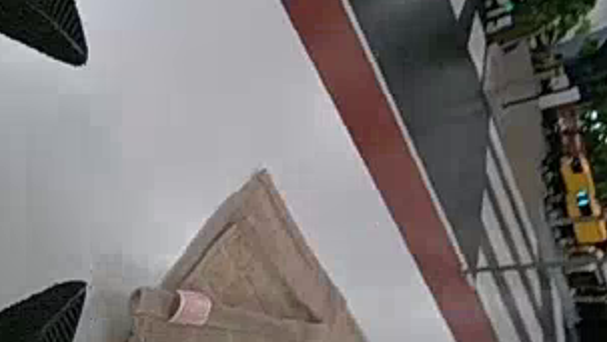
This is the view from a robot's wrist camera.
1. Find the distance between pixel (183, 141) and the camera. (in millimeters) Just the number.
323
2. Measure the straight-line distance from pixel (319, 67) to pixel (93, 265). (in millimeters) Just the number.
2256
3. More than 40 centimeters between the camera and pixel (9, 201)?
no
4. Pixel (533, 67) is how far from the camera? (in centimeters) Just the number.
898.3
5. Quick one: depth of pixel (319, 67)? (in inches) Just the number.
94.5
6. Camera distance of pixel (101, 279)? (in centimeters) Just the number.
24.4
